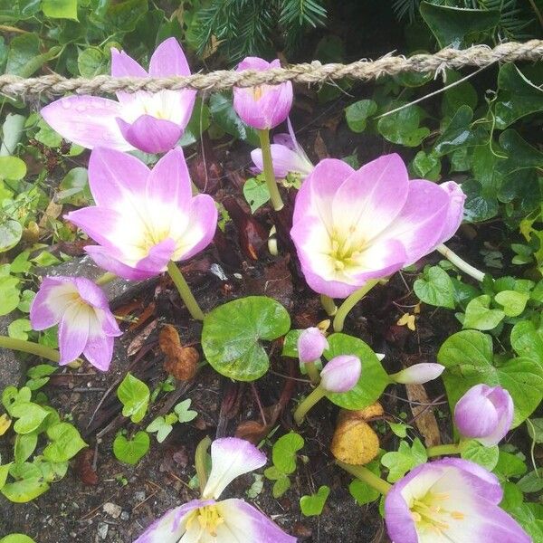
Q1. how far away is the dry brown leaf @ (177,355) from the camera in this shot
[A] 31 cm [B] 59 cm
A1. B

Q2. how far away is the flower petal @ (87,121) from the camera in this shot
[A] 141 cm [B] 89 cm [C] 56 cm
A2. C

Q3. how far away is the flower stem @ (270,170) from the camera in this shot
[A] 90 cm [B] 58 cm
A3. B

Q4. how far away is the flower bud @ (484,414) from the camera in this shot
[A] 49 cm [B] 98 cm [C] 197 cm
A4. A

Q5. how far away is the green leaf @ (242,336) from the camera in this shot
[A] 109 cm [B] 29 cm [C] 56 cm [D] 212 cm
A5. C

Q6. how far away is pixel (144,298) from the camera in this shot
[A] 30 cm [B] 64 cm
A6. B

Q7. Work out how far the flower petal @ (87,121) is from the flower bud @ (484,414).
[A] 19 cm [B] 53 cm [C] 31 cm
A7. C

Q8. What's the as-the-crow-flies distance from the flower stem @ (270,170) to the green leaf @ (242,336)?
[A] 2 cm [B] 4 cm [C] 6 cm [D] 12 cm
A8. D

